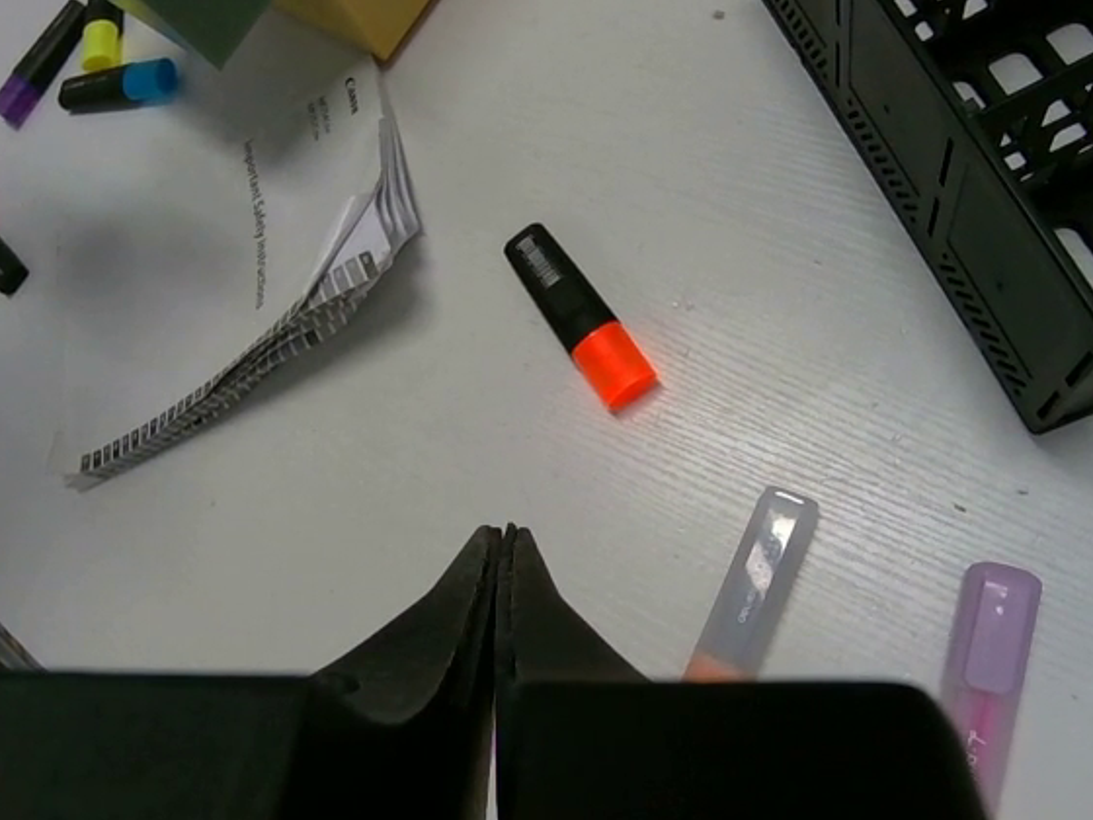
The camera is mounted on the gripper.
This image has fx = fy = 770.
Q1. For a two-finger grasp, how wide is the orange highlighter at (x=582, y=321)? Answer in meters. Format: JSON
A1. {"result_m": 0.027}

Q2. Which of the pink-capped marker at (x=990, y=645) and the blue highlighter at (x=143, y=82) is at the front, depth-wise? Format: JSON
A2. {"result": "pink-capped marker"}

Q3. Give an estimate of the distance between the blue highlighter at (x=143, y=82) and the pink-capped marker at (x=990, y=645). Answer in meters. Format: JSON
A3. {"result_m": 0.583}

